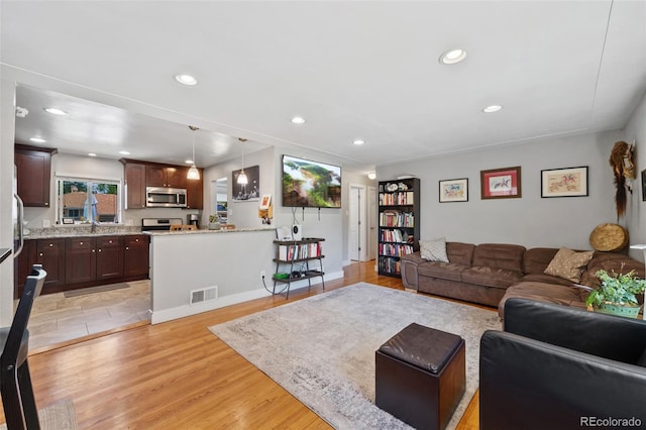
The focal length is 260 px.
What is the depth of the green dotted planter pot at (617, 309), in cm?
167.1
